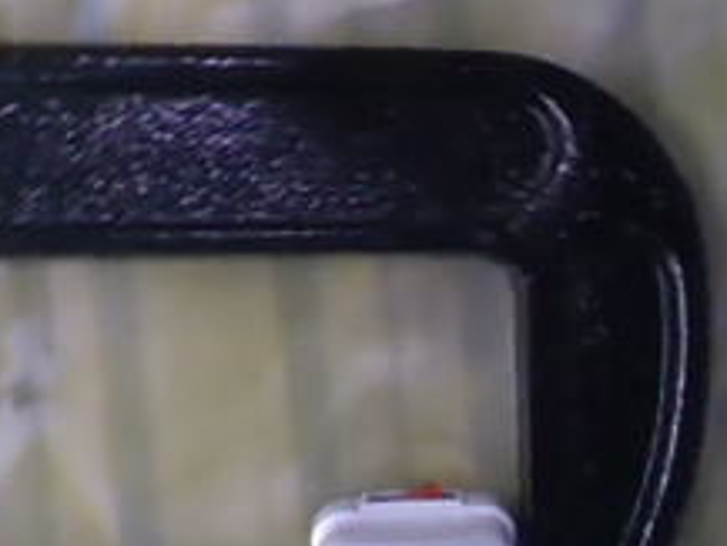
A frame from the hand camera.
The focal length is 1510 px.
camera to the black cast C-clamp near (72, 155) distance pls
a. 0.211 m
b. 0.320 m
b
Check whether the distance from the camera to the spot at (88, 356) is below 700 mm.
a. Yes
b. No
a
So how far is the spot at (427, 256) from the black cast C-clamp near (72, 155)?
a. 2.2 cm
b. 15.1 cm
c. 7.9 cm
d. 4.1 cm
c
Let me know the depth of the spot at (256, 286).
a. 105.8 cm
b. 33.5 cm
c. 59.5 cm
b
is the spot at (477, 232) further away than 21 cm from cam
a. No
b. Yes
b
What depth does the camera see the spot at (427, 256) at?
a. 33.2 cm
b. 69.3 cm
a
